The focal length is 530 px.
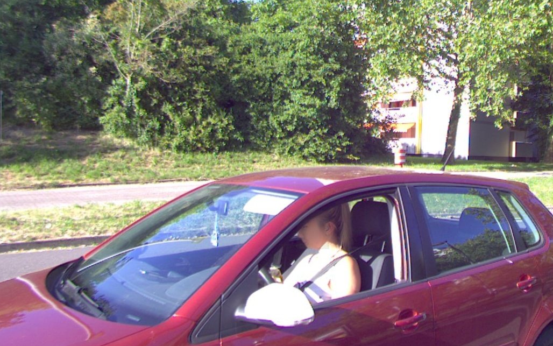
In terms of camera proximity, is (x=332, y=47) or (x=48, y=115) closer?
(x=48, y=115)

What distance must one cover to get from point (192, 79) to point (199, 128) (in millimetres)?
2067

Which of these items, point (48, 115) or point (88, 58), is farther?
point (88, 58)

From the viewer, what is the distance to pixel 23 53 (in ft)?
67.3

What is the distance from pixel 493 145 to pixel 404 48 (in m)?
28.0

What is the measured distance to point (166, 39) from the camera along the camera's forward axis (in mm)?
19136

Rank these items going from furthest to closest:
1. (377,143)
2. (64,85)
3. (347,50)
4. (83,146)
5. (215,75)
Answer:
1. (377,143)
2. (347,50)
3. (215,75)
4. (64,85)
5. (83,146)

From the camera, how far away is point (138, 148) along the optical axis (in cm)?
1968

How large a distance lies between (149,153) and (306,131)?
6.44 metres

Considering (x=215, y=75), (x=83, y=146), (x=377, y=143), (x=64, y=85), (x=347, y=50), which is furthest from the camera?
(x=377, y=143)

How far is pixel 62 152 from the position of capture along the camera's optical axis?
18.5m

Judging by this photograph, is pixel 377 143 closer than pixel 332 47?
No

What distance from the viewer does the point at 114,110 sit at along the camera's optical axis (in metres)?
19.8

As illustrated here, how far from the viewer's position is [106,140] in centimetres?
1976

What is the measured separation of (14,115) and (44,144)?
2091mm

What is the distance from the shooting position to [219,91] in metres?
22.1

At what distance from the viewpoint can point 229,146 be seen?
21503 millimetres

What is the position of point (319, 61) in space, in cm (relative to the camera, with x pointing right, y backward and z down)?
(186, -2256, -456)

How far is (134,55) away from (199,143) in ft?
12.3

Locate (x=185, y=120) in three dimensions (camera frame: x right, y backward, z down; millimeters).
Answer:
(-3376, -20954, -1913)

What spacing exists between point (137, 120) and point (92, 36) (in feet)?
13.4

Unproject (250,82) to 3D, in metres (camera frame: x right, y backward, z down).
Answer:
(-1.02, -22.45, -3.62)

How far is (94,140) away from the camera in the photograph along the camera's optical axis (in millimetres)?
19652
